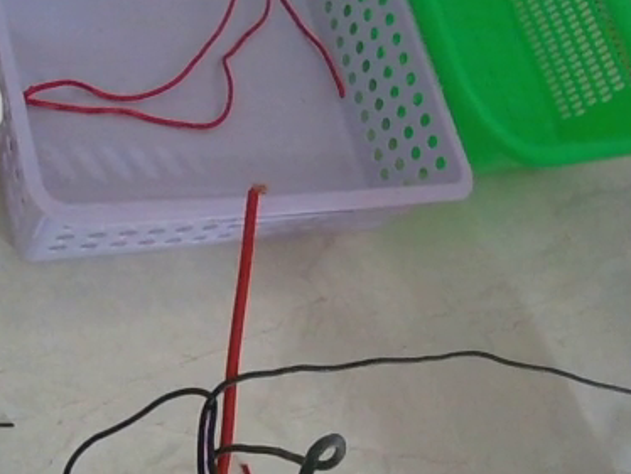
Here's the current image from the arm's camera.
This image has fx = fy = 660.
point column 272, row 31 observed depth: 471 millimetres
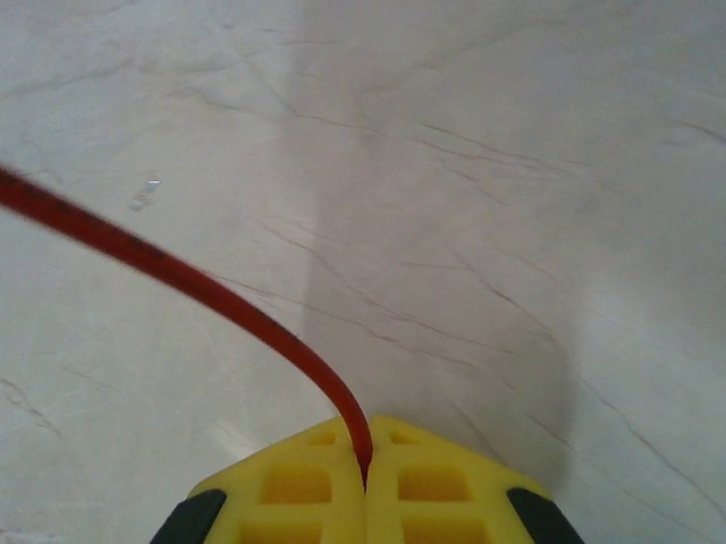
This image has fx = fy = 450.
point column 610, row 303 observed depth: 87 millimetres
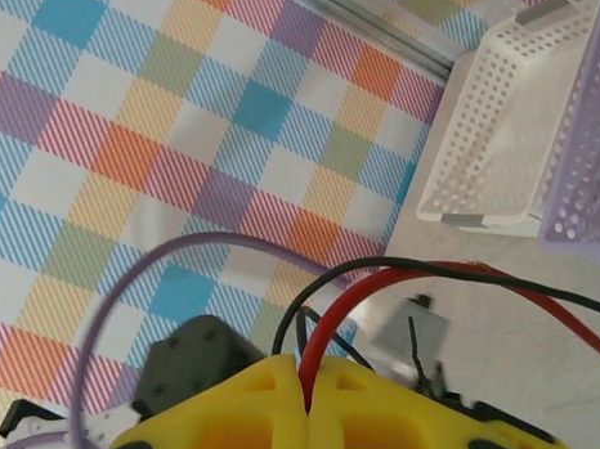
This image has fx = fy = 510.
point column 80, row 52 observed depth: 796 millimetres
